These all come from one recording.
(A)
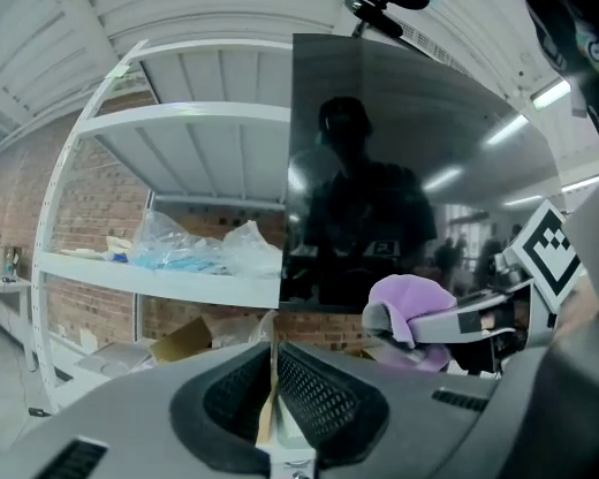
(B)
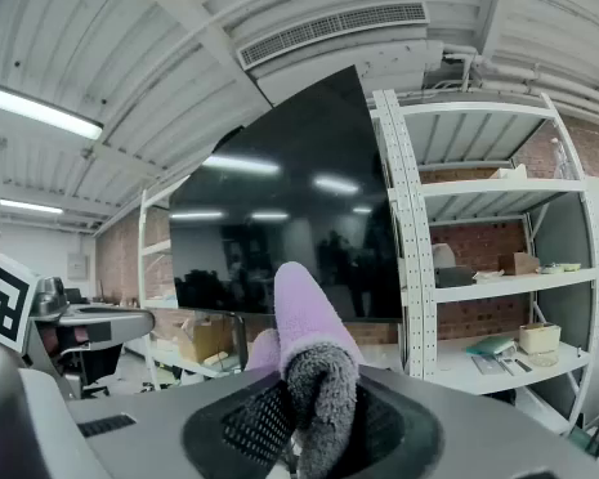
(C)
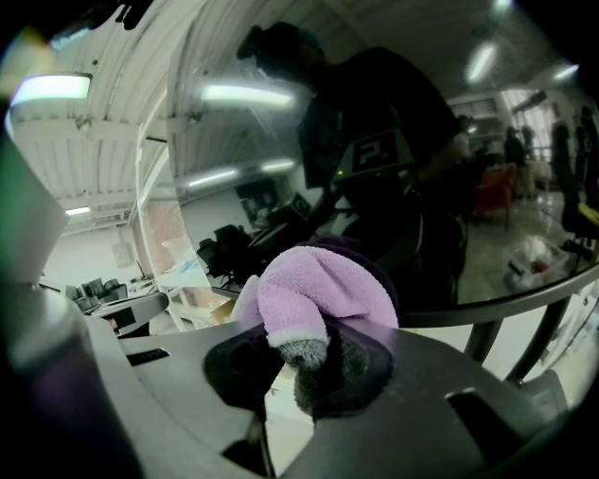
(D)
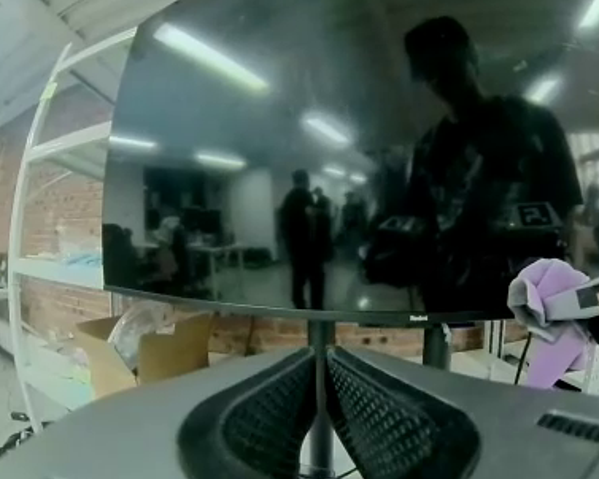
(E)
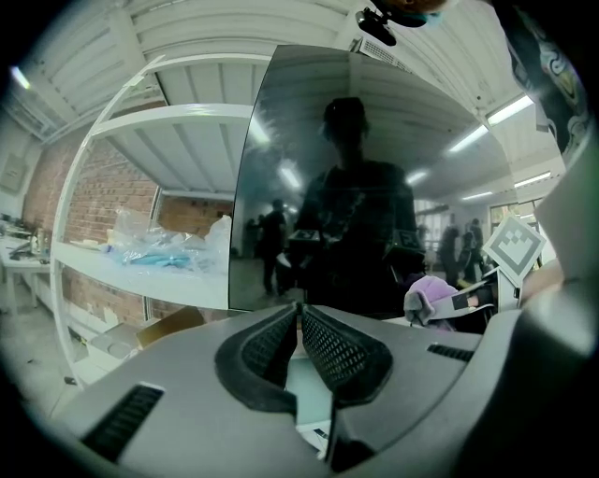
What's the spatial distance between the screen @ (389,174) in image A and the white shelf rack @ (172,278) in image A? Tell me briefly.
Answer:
It's about 449 millimetres.
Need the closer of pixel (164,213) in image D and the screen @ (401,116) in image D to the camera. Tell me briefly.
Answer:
It's the screen @ (401,116) in image D.
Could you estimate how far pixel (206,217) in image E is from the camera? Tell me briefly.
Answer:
Pixel (206,217) in image E sits about 845 millimetres away.
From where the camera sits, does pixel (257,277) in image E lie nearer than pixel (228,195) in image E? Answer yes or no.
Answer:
yes
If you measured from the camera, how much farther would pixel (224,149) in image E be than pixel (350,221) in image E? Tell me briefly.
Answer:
By about 244 millimetres.
